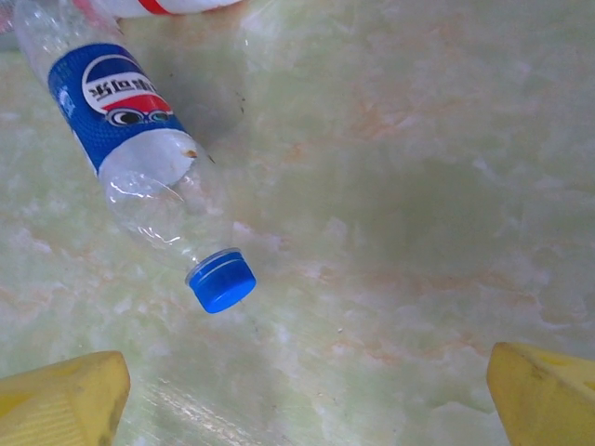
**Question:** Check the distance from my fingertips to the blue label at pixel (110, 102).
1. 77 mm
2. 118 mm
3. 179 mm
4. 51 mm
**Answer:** 3.

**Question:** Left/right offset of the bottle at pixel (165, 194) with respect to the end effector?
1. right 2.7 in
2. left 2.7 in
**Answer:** 2.

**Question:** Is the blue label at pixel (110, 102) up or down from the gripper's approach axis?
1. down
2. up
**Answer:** 2.

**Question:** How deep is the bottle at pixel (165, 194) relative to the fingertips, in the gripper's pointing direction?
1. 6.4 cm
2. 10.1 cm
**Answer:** 2.

